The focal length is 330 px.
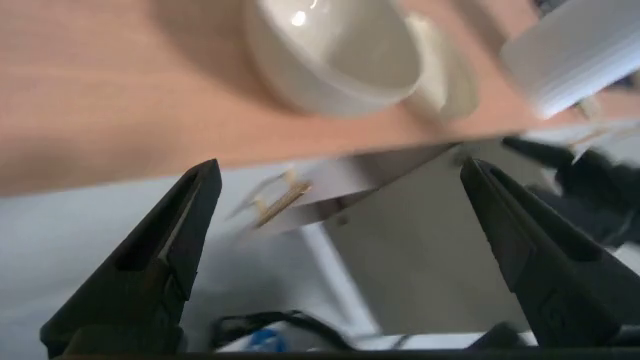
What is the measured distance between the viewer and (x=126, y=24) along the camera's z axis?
17.9 cm

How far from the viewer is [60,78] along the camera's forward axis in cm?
14.8

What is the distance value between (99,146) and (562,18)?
2.200ft

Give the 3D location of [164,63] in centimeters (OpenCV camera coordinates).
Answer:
(-8.7, -6.8, 18.1)

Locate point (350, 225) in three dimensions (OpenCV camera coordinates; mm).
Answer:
(91, 119, 959)

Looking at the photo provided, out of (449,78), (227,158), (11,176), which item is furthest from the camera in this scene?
(449,78)

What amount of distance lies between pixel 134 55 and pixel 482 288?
75.0 centimetres

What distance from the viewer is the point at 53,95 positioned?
0.470ft

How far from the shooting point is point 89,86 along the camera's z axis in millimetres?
153

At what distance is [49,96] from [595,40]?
2.130 ft

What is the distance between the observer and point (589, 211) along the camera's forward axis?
0.303m

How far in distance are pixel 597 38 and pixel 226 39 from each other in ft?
1.809

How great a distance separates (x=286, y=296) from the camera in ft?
3.351

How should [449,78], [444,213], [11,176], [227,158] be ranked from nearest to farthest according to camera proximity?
[11,176] → [227,158] → [449,78] → [444,213]

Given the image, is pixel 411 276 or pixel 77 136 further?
pixel 411 276

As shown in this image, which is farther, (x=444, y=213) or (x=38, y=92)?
(x=444, y=213)

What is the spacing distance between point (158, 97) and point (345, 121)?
12.9 centimetres

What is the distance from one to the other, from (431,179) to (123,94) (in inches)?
25.75

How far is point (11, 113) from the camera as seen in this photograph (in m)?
0.132

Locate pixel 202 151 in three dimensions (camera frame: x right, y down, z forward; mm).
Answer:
(-62, -18, 171)

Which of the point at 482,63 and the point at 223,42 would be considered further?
the point at 482,63

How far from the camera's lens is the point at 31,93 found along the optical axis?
13.9 cm

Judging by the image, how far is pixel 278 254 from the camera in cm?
105.0
